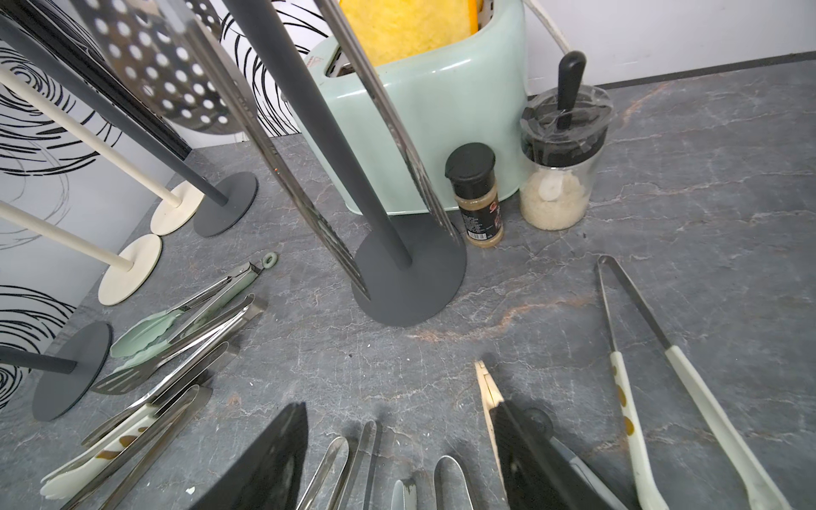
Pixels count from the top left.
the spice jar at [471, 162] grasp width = 3.6 cm
